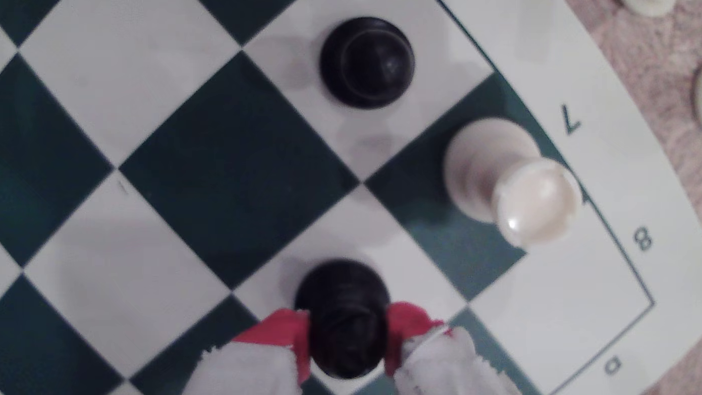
**I'd like to know the distance between the surface at (579, 356) and the surface at (88, 324). (in m) A rough figure will do.**
0.12

**Give me the depth of the surface at (579, 356). (in m) A rough figure will do.**
0.14

**I'd like the distance from the camera to the surface at (68, 83). (in m) A rough figure will do.**
0.12

